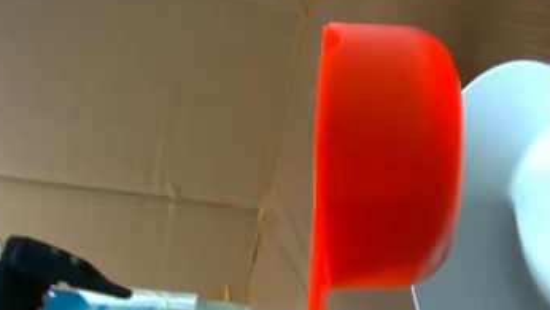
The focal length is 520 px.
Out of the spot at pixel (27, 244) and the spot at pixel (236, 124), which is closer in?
The spot at pixel (27, 244).
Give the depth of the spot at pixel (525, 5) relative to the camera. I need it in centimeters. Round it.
32 cm.
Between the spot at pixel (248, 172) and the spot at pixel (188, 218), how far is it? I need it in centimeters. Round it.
15 cm.
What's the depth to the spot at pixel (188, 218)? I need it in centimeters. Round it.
101 cm.
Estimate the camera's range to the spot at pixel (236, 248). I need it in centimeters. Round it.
104 cm.
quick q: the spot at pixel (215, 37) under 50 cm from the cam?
No.
